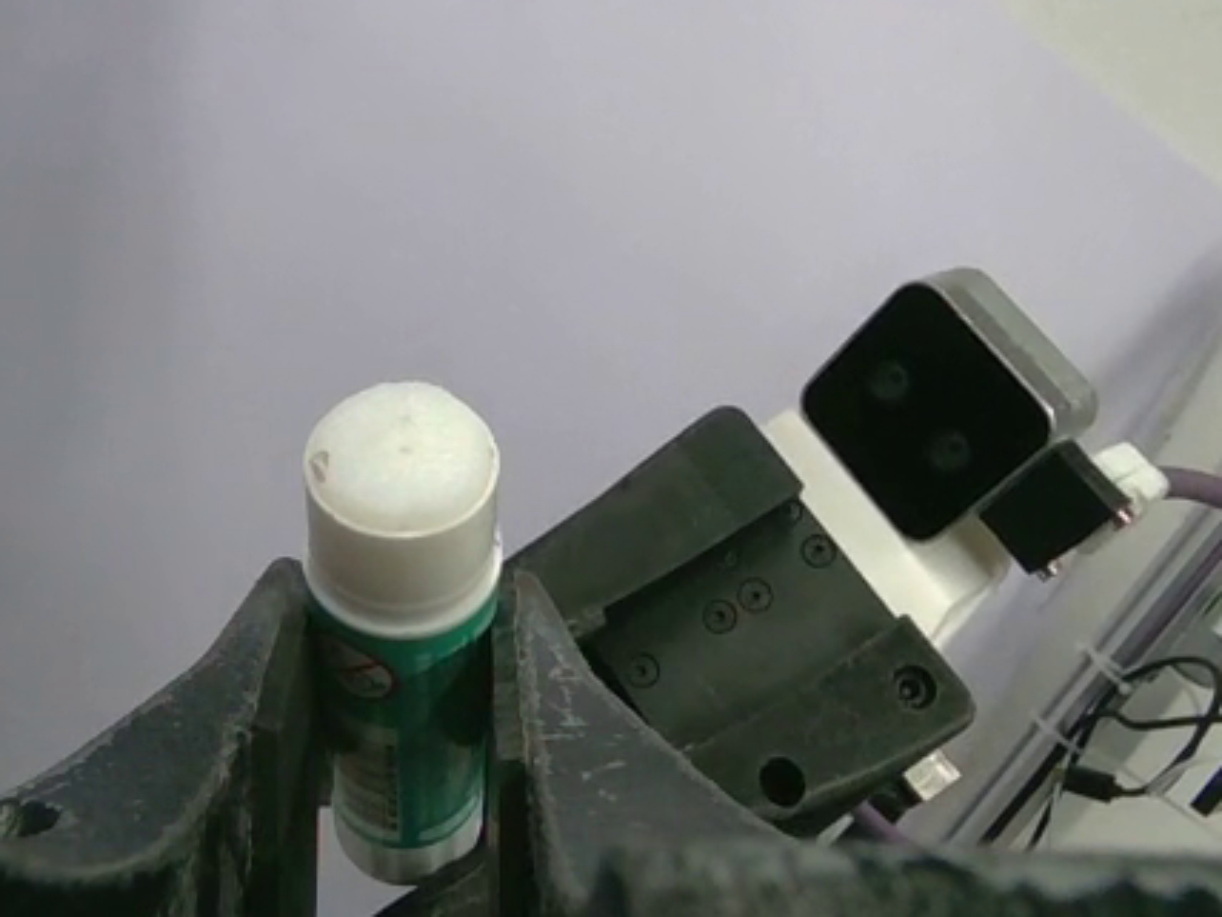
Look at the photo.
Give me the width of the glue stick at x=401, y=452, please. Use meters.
0.017
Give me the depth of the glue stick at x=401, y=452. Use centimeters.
10.9
